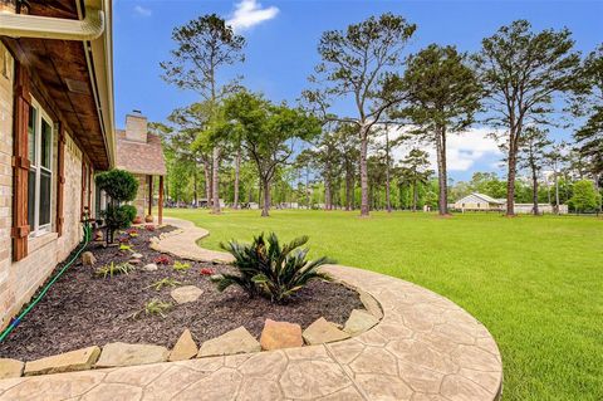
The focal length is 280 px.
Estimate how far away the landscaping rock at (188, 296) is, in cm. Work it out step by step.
Edges: (171, 297), (203, 291)
True size ≈ 36.2 cm
Size in the image = sqrt((203 - 171)^2 + (297 - 291)^2) = 33 px
Distance from the camera = focal length * true size / size in the image = 280 * 36.2 / 33 = 307.2 cm
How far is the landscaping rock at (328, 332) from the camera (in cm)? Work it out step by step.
Edges: (305, 342), (348, 333)
True size ≈ 34.3 cm
Size in the image = sqrt((348 - 305)^2 + (342 - 333)^2) = 44 px
Distance from the camera = focal length * true size / size in the image = 280 * 34.3 / 44 = 218.3 cm
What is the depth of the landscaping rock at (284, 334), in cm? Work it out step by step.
Edges: (260, 338), (303, 338)
True size ≈ 32.1 cm
Size in the image = 303 - 260 = 43 px
Distance from the camera = focal length * true size / size in the image = 280 * 32.1 / 43 = 209.0 cm
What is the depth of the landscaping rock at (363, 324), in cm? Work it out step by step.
Edges: (367, 311), (351, 336)
True size ≈ 25.3 cm
Size in the image = sqrt((367 - 351)^2 + (336 - 311)^2) = 30 px
Distance from the camera = focal length * true size / size in the image = 280 * 25.3 / 30 = 236.1 cm
